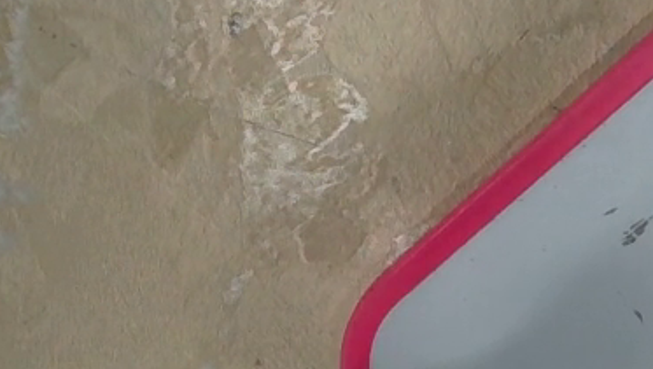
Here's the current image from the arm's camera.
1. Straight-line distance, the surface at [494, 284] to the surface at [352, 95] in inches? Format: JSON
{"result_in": 1.7}
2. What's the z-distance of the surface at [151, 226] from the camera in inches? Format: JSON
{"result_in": 6.2}
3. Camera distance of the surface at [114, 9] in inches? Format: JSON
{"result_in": 5.9}
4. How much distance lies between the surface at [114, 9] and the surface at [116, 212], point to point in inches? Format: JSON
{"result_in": 1.6}
